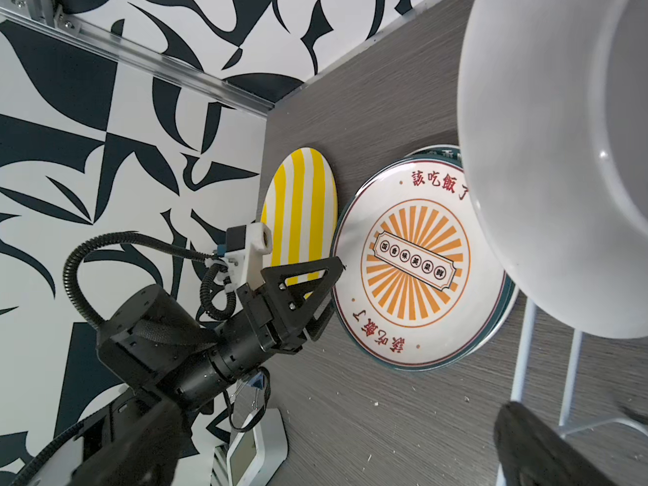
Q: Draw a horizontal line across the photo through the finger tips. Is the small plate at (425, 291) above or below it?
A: Above
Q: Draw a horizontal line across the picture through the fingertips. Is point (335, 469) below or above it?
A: Below
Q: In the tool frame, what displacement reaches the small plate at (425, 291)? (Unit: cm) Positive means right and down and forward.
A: (7.6, 11.6, 21.3)
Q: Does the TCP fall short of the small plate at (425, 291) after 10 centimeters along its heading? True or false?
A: True
